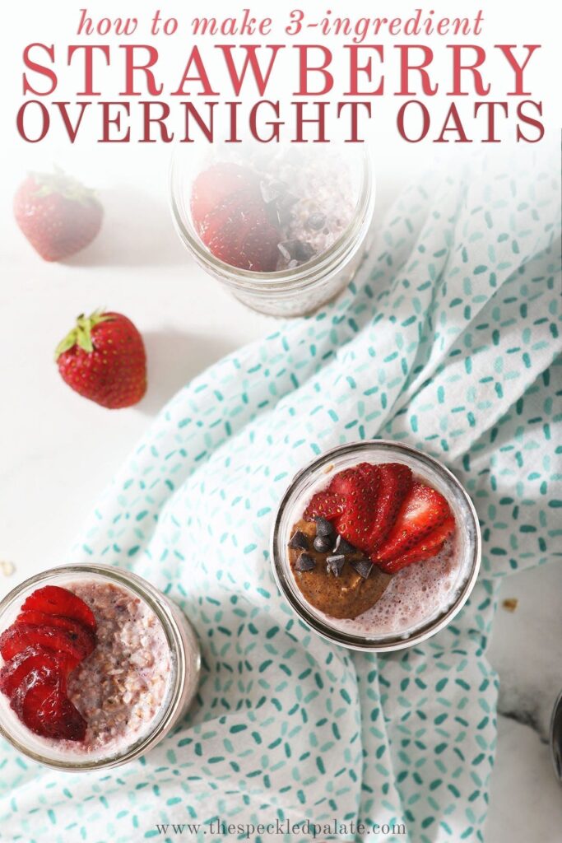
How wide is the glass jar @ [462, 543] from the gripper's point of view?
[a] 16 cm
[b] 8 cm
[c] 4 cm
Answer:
b
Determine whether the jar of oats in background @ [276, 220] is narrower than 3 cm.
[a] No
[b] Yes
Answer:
a
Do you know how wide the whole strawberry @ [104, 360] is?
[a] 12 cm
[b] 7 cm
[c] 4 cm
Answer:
c
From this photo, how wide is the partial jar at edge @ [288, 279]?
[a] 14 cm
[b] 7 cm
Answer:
b
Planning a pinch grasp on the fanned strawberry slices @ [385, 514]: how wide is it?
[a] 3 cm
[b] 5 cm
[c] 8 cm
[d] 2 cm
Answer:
b
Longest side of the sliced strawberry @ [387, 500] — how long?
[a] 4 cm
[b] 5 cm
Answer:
a
